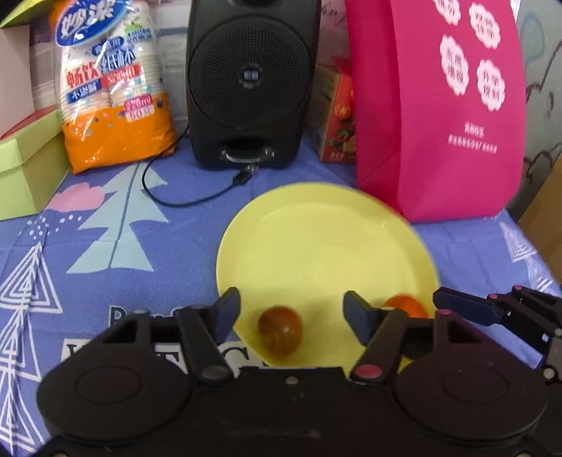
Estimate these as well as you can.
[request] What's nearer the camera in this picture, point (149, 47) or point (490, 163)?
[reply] In this photo, of point (149, 47) and point (490, 163), the one closer to the camera is point (149, 47).
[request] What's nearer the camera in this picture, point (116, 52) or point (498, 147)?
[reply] In this photo, of point (116, 52) and point (498, 147), the one closer to the camera is point (116, 52).
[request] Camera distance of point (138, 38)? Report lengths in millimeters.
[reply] The scene depth at point (138, 38) is 193 mm.
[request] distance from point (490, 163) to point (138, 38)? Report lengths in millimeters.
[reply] The distance separating point (490, 163) and point (138, 38) is roughly 471 mm.
